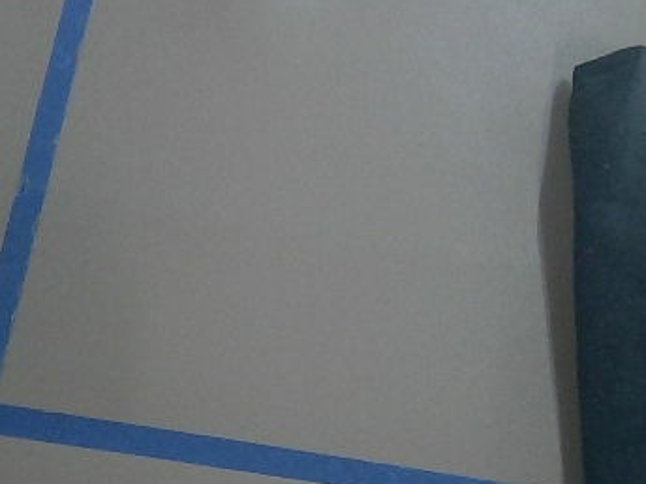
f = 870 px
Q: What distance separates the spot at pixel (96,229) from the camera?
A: 307 mm
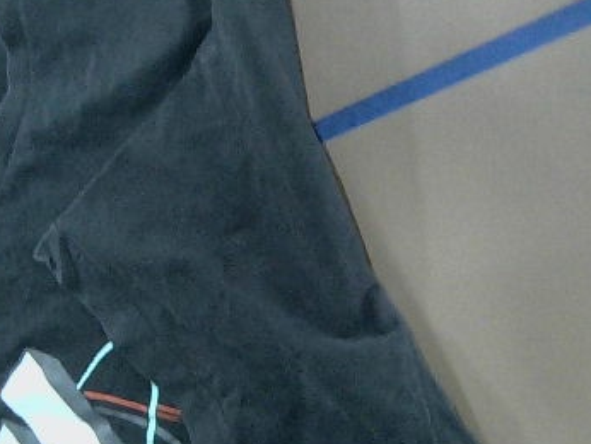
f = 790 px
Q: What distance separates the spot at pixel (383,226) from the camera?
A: 335 mm
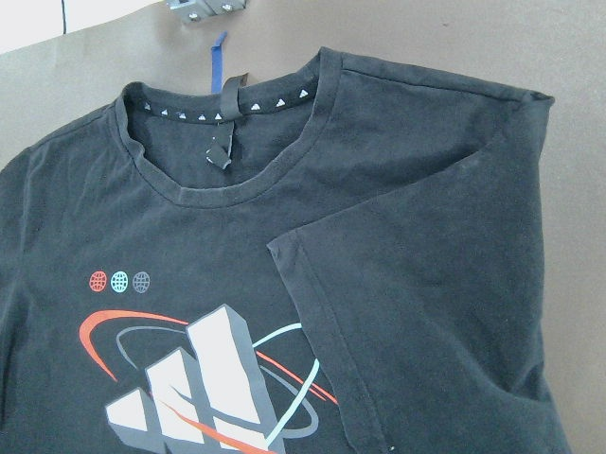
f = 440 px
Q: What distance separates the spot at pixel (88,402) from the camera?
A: 356 mm
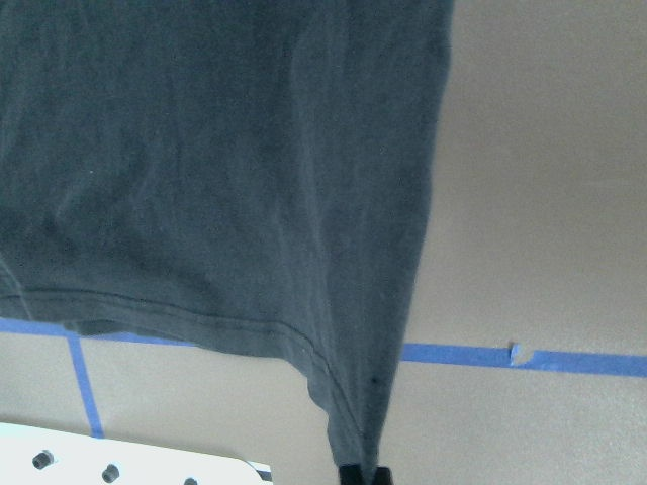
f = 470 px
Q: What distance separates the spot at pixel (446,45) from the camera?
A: 191 mm
